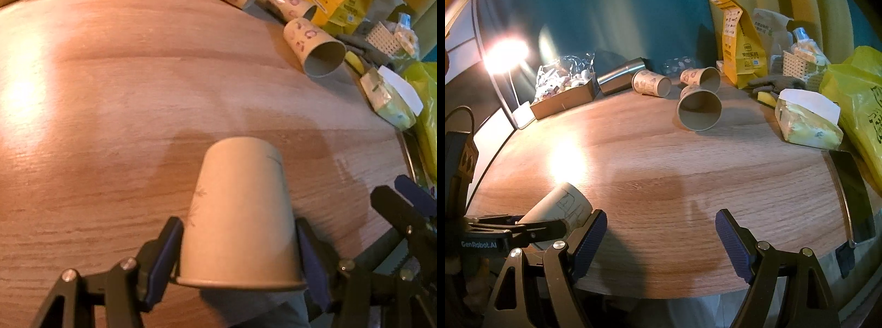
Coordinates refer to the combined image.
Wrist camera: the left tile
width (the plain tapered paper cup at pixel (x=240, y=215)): 54mm
